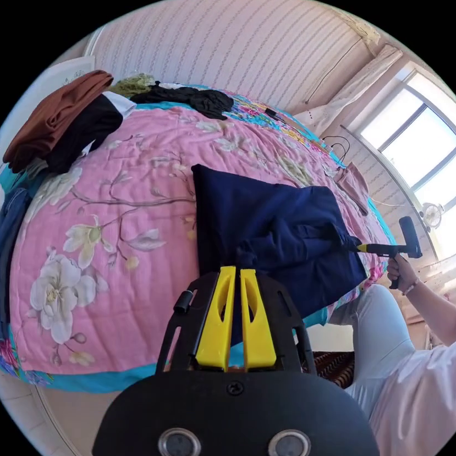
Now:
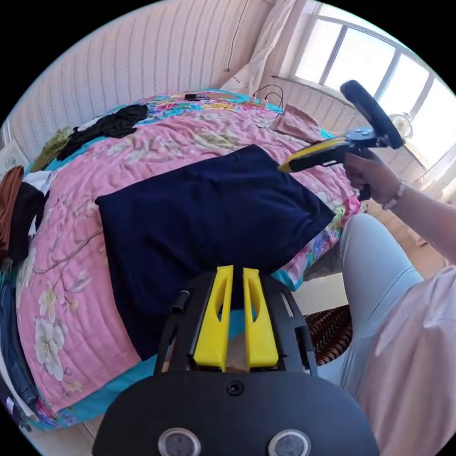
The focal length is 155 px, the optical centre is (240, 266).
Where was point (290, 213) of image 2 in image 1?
[343, 265]
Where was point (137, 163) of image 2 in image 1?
[229, 154]
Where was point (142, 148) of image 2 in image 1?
[232, 141]
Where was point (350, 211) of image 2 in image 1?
[373, 278]
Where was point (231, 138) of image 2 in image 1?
[307, 176]
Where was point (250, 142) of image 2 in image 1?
[319, 187]
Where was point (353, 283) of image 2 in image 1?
[365, 335]
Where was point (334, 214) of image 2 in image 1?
[366, 277]
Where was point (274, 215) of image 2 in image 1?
[334, 263]
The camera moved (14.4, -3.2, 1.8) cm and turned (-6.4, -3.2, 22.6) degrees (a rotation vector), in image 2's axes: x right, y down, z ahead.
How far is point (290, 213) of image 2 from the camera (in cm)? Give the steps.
Same point in image 1: (343, 265)
Lens distortion: too large to triangulate
Depth: about 29.6 cm
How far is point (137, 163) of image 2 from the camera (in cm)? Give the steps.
Same point in image 1: (229, 154)
Lens distortion: too large to triangulate
Depth: about 30.5 cm
